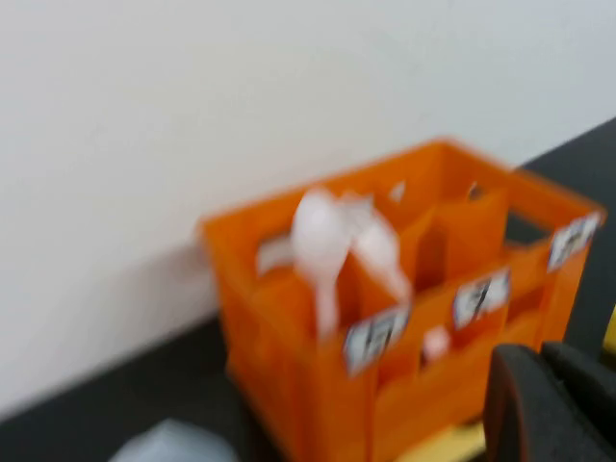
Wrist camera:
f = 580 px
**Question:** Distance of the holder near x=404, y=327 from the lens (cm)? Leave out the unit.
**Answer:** 27.9

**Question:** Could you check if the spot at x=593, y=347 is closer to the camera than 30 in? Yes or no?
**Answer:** yes

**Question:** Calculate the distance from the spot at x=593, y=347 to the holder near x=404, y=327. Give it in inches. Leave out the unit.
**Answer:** 9.6

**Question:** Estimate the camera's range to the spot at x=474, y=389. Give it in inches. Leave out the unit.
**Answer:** 14.3

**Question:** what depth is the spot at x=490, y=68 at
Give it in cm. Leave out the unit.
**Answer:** 52.9

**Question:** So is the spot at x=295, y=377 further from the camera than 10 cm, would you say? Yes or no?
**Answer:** yes

